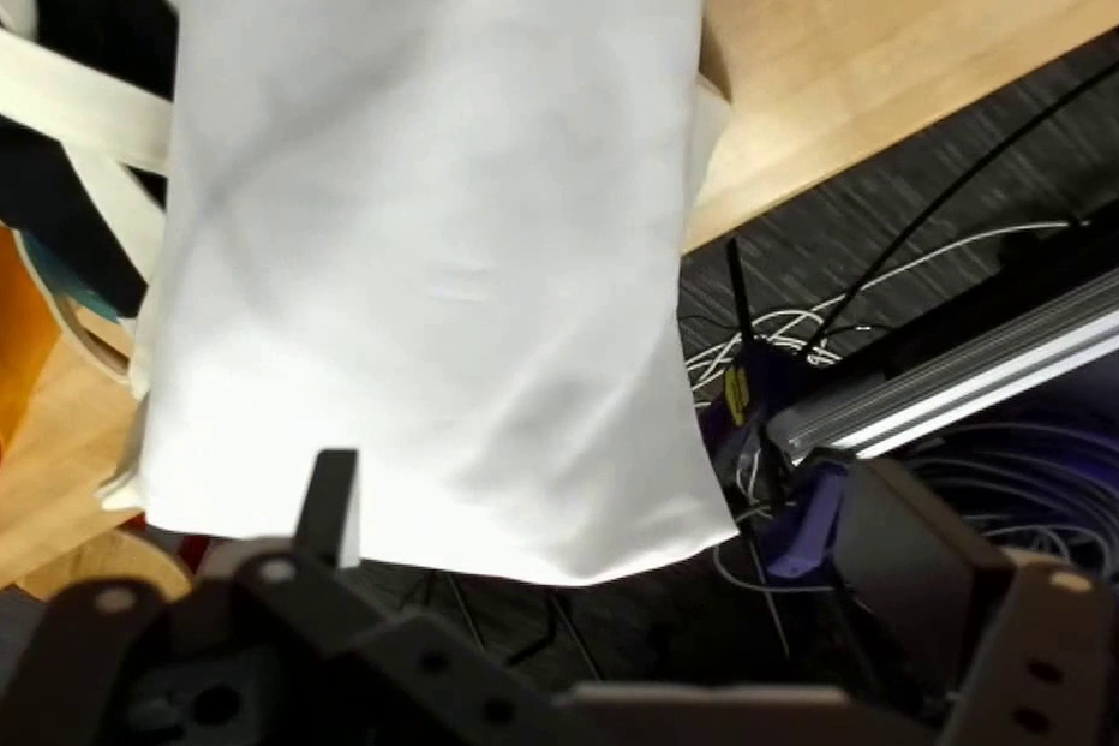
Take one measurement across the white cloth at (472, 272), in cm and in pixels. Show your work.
Actual size ≈ 16.9 cm
Opposite edges: (159, 272), (676, 272)
Size in the image = 676 - 159 = 517 px
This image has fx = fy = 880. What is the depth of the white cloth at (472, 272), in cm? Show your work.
Distance from the camera = focal length · actual size / size in the image = 880 · 16.9 / 517 = 28.8 cm
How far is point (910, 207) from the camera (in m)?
1.589
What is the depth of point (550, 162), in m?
0.273
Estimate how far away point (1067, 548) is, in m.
0.519
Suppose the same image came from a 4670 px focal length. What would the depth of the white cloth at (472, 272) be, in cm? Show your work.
Distance from the camera = focal length · actual size / size in the image = 4670 · 16.9 / 517 = 152.7 cm
